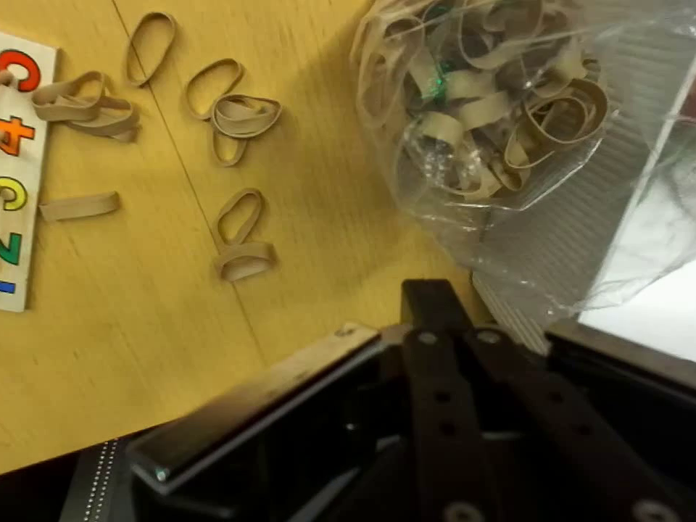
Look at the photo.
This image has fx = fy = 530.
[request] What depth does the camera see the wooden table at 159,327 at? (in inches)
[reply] 18.6
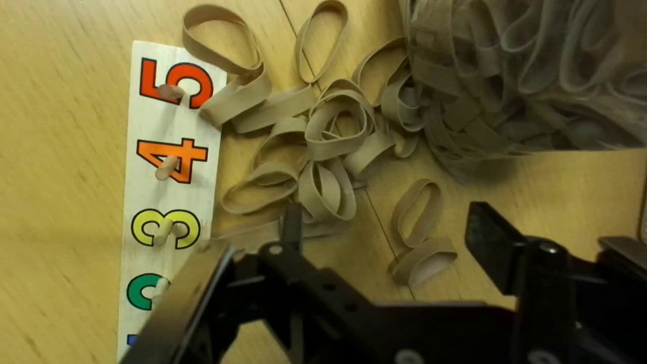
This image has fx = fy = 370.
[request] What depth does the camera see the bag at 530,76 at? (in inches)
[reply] 6.1
